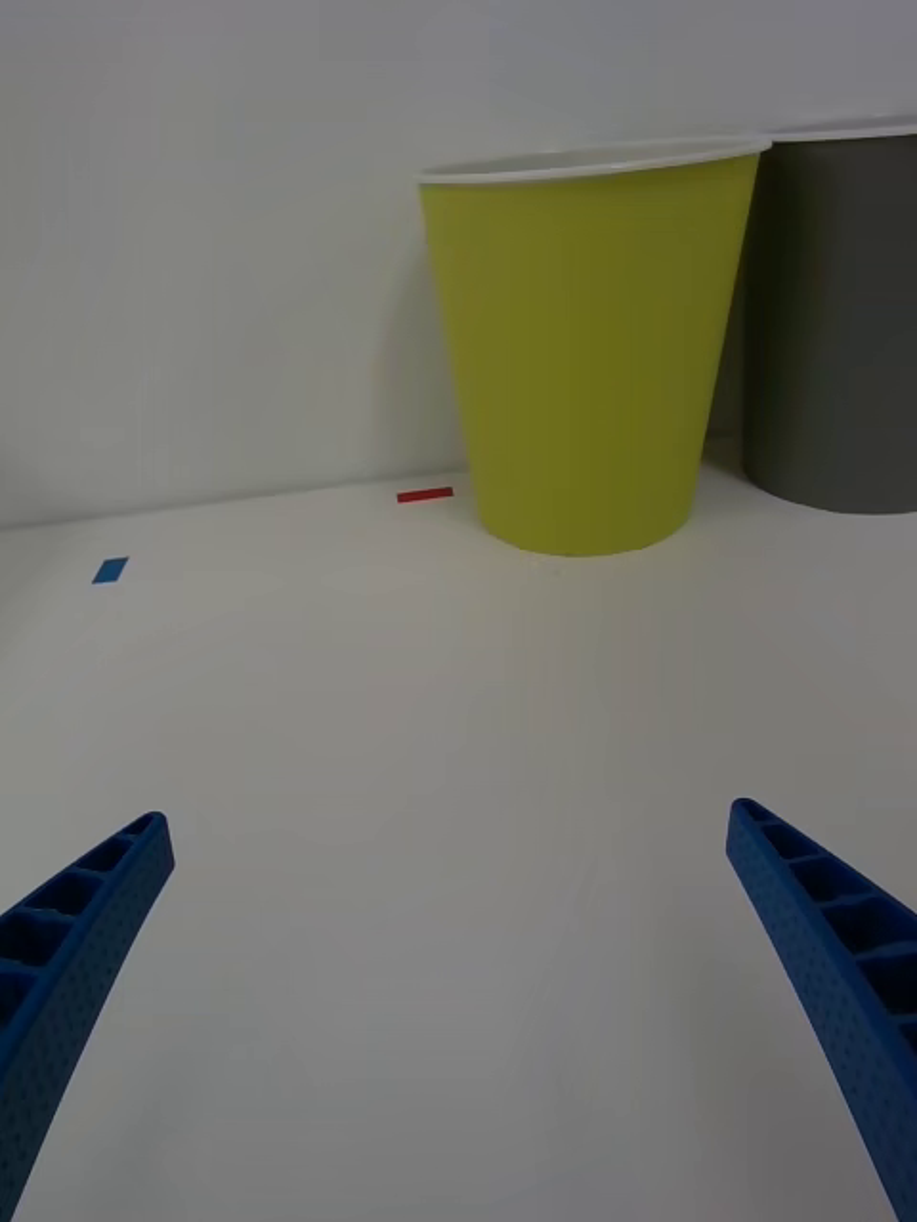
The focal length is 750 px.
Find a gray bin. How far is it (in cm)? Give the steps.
Pixel: (831, 243)
Endpoints: (830, 130), (830, 508)
Size in the image = 508 - 130 = 378 px
Real size ≈ 23.0 cm
Distance from the camera = focal length * real size / size in the image = 750 * 23.0 / 378 = 45.6 cm
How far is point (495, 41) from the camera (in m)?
0.493
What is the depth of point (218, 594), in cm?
51.3
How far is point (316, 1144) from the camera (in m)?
0.229
